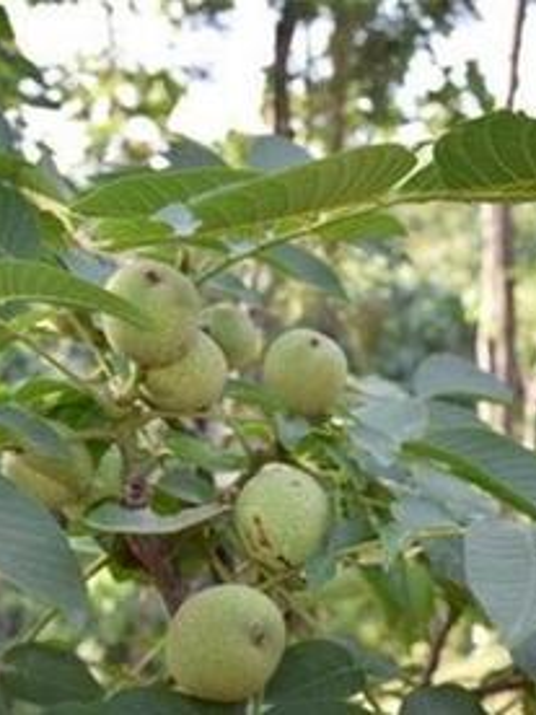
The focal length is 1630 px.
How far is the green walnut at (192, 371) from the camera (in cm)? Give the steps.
Opposite edges: (150, 404), (221, 349)
Real size: about 4.9 cm
Apparent size = sqrt((221 - 150)^2 + (404 - 349)^2) = 90 px
Distance = focal length * real size / apparent size = 1630 * 4.9 / 90 = 88.7 cm
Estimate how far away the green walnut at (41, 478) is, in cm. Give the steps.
Opposite edges: (2, 472), (92, 472)
Real size: about 4.9 cm
Apparent size = 92 - 2 = 90 px
Distance = focal length * real size / apparent size = 1630 * 4.9 / 90 = 88.7 cm
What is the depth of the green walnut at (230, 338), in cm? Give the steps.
Opposite edges: (215, 303), (255, 361)
Real size: about 4.4 cm
Apparent size = sqrt((255 - 215)^2 + (361 - 303)^2) = 70 px
Distance = focal length * real size / apparent size = 1630 * 4.4 / 70 = 102.5 cm
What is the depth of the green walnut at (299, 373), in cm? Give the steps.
Opposite edges: (305, 328), (305, 417)
Real size: about 5.2 cm
Apparent size = 417 - 328 = 89 px
Distance = focal length * real size / apparent size = 1630 * 5.2 / 89 = 95.2 cm
